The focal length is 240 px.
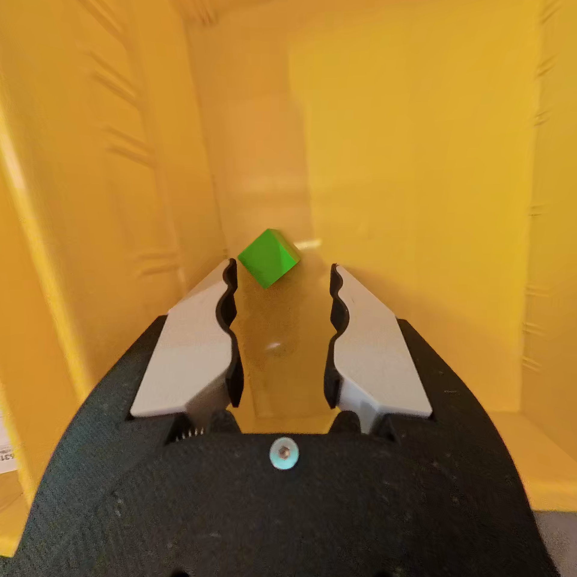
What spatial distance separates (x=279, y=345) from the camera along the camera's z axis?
0.577ft

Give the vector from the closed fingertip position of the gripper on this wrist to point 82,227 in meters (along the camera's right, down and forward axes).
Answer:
(-0.066, -0.005, -0.076)

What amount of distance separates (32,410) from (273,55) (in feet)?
0.669

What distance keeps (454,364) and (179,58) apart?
0.808 feet

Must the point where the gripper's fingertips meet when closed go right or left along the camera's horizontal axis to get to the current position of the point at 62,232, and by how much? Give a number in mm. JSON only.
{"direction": "left", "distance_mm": 67}

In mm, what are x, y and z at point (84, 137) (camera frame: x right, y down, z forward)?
(-67, -50, 80)

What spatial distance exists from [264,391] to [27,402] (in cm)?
13.0

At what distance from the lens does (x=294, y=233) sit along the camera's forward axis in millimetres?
158

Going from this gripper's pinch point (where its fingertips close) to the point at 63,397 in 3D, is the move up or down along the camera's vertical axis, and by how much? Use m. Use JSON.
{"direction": "down", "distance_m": 0.060}

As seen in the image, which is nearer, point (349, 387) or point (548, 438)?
point (349, 387)

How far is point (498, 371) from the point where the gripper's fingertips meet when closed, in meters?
0.154

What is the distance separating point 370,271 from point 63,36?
162 millimetres

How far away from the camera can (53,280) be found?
69mm

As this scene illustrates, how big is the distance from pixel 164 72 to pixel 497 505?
0.636 ft

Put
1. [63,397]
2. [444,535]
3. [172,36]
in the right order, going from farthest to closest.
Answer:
[172,36] → [63,397] → [444,535]

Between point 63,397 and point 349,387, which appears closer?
point 349,387

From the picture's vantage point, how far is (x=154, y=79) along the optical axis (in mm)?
113

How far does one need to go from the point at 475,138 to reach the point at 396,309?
105 mm

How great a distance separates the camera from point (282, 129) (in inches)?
5.74

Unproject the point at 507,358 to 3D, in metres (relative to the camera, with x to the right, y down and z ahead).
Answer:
(0.141, 0.046, 0.156)

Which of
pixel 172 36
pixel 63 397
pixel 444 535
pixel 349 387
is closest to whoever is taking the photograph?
pixel 444 535

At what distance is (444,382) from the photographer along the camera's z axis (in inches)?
2.72

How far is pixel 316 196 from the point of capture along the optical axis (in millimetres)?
151

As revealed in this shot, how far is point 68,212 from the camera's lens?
0.073 metres

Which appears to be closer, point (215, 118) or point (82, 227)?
point (82, 227)

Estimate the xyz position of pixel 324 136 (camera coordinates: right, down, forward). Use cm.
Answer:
(2.1, -9.0, 14.4)

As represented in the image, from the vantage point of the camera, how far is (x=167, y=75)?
12.2cm
